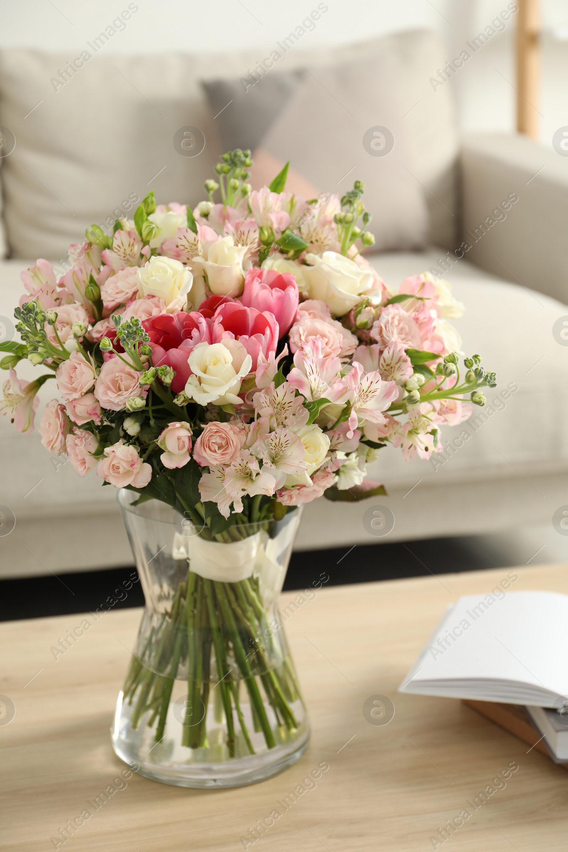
- object length the clear glass vase at (208, 654): 196 mm
- the green leaf at (353, 493) depth estimate: 960 mm
- the white rose at (336, 281) ↔ the green leaf at (353, 493) distance: 191 mm
- the white rose at (336, 281) aperture needed: 46 mm
- the clear glass vase at (208, 654) est. width: 118 mm
